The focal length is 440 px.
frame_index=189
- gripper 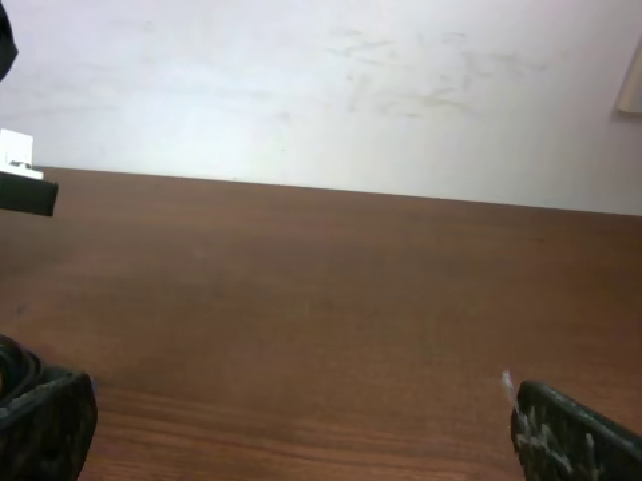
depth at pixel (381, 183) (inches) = 24
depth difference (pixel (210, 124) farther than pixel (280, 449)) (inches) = 13
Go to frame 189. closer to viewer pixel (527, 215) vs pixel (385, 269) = pixel (385, 269)
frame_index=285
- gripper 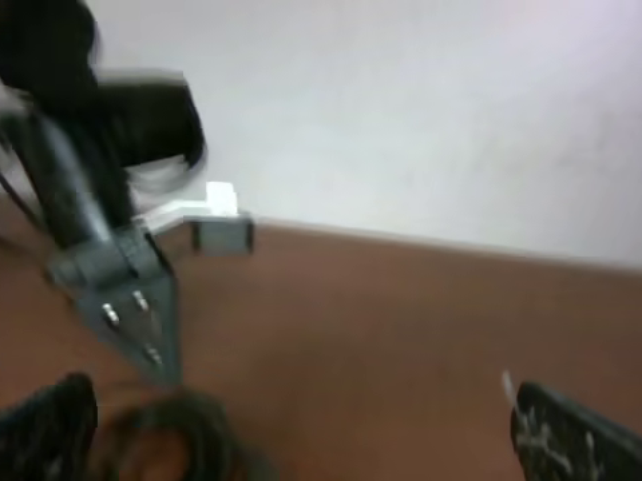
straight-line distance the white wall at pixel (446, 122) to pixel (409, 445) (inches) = 16
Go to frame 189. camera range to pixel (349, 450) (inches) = 11
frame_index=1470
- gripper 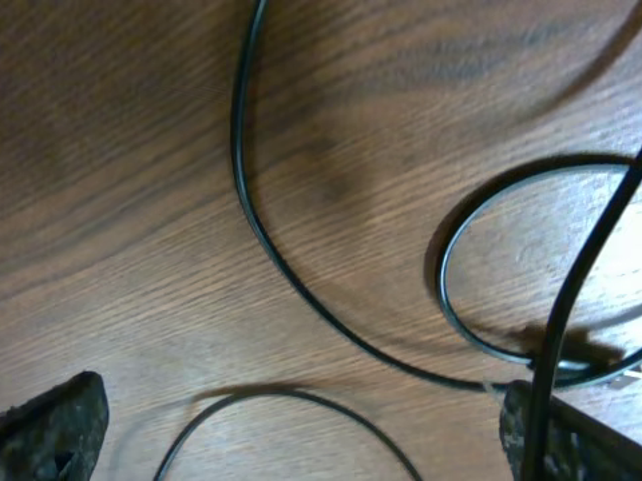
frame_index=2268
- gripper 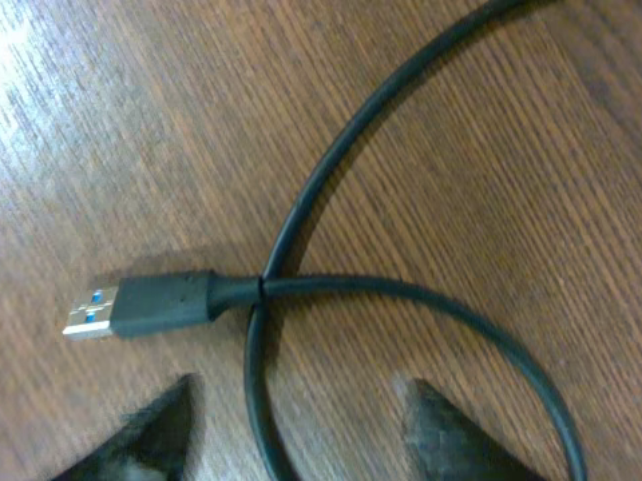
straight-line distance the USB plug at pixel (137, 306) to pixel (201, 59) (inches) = 3
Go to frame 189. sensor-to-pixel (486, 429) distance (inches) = 11
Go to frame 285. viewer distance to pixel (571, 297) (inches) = 20
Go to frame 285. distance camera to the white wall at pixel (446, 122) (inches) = 22
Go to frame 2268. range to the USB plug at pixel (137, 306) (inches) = 4
